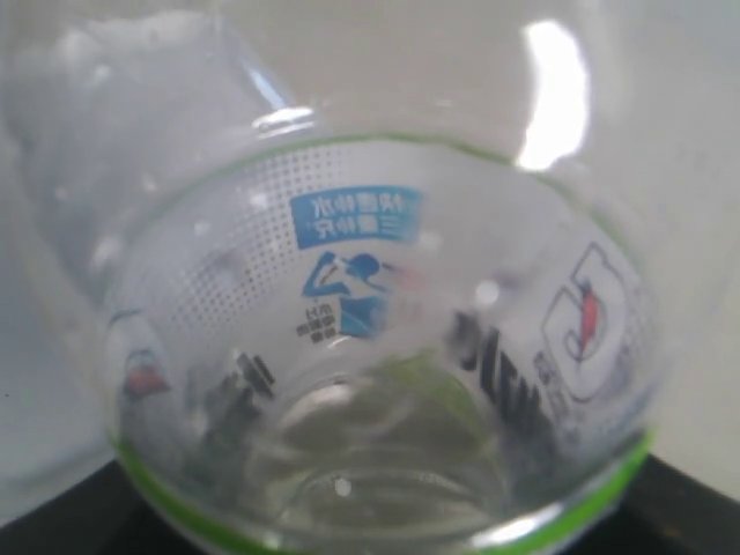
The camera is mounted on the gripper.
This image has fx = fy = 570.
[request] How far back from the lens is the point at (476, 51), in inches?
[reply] 13.1 in
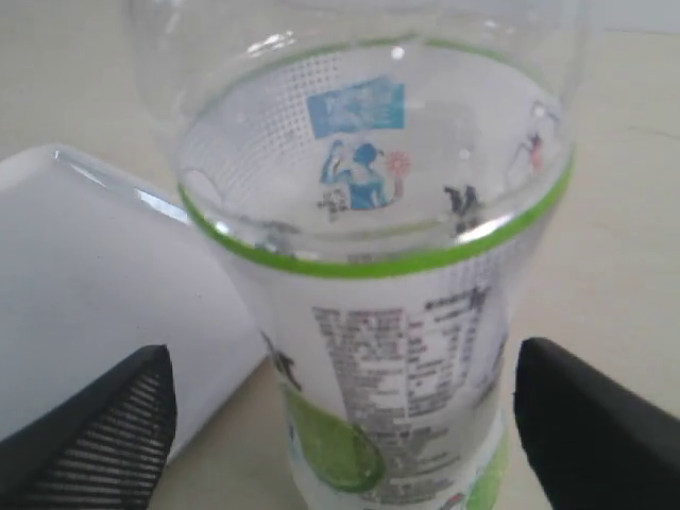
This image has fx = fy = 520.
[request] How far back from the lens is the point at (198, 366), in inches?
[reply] 9.0 in
